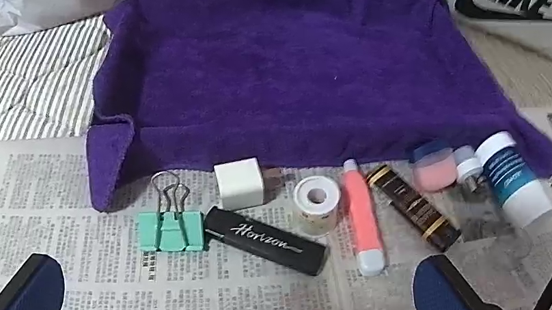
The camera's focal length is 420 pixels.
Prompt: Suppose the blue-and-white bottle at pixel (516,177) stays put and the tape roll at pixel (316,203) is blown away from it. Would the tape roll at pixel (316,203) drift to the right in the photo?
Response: No.

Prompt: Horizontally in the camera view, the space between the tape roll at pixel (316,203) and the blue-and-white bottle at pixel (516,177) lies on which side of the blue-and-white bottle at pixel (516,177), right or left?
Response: Left.

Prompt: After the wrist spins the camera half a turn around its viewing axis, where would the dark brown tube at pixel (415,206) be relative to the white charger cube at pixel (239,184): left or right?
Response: Left.

